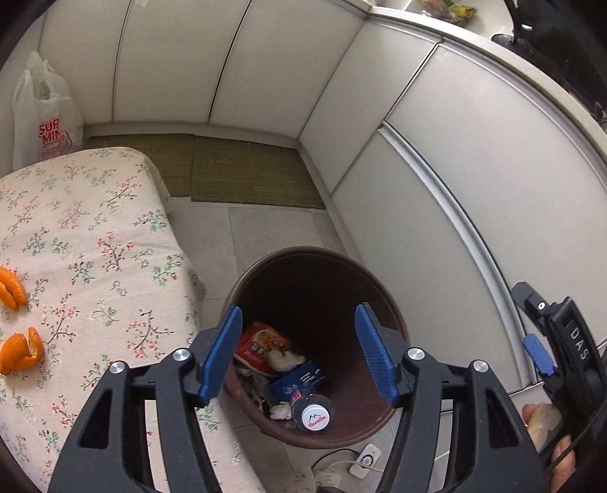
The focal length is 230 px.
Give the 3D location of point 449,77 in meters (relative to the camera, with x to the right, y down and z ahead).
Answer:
(0.351, -0.406, 0.345)

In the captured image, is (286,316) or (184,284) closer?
(184,284)

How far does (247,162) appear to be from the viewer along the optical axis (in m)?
0.857

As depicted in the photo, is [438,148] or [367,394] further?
[438,148]

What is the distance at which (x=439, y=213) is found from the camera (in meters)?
0.434

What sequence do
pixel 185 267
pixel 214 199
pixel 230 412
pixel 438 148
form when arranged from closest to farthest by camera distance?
pixel 185 267
pixel 230 412
pixel 438 148
pixel 214 199

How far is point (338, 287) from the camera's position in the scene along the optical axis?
36.6 cm

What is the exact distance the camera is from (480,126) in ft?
1.042

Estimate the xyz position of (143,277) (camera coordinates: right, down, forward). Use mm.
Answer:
(-183, 31, 231)

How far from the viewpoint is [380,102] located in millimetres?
549

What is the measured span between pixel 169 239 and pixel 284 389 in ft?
1.045

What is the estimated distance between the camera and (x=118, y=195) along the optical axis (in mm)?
268

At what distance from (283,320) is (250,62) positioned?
82.6 centimetres

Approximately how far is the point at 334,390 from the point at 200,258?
43.7 cm

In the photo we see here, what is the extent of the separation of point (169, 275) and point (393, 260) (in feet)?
1.633

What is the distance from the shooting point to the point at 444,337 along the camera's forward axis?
41.5cm

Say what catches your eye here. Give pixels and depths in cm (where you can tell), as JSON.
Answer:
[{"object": "clear plastic bottle", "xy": [313, 413]}, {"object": "floral-cloth desk", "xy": [99, 243], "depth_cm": 21.9}]

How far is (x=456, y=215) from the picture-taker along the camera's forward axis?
39.8 centimetres
